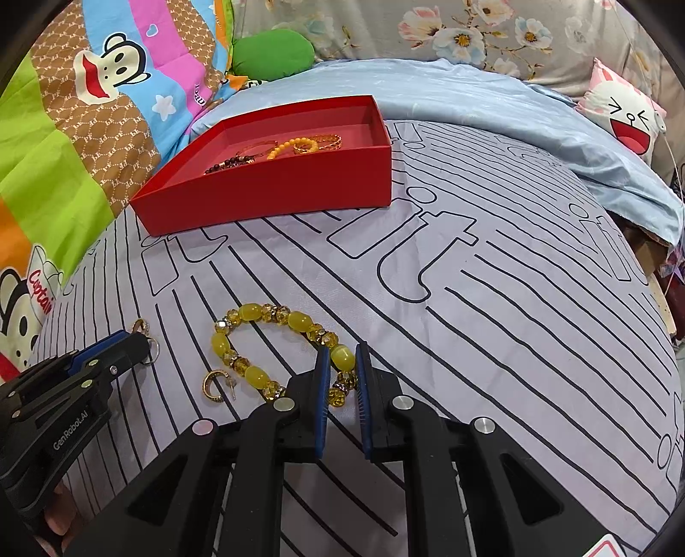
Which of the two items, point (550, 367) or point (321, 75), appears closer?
point (550, 367)

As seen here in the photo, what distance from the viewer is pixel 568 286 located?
0.432 feet

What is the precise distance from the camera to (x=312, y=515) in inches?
3.19

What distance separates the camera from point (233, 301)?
157mm

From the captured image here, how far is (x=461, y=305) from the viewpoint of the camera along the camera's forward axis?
137 mm

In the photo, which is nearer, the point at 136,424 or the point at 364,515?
the point at 364,515

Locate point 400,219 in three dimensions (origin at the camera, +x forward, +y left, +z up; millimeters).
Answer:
(187, -42, 50)

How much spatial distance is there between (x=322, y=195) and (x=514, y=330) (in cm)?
15.7

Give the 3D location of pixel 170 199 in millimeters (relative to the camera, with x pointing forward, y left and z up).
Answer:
(184, 149, 77)

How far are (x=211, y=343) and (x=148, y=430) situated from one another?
2.74 inches

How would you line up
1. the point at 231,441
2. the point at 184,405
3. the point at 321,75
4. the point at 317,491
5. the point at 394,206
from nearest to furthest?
the point at 231,441, the point at 317,491, the point at 184,405, the point at 394,206, the point at 321,75

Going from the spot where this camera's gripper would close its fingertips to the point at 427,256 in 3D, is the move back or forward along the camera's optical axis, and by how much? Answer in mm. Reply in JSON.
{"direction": "forward", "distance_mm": 33}

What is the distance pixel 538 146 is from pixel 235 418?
512mm

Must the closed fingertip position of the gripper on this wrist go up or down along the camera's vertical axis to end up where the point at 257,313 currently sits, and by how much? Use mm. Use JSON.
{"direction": "up", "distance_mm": 22}

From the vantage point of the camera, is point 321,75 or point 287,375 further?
point 321,75

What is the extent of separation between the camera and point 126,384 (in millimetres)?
123

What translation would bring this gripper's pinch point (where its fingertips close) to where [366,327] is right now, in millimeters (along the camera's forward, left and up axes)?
(8, -11, 16)

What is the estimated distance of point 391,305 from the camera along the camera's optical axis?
0.143 metres

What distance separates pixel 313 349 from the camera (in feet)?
0.434

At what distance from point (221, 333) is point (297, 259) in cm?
6.8

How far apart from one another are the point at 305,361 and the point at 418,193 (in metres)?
0.163

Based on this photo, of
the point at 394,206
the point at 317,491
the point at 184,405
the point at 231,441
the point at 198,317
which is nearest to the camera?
the point at 231,441

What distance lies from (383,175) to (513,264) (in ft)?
0.356

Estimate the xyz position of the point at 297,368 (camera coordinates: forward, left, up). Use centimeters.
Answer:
(12.7, 2.3, -4.0)

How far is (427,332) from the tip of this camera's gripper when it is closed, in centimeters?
4.4

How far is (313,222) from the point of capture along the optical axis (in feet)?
0.637

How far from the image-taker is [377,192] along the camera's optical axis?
0.606 feet
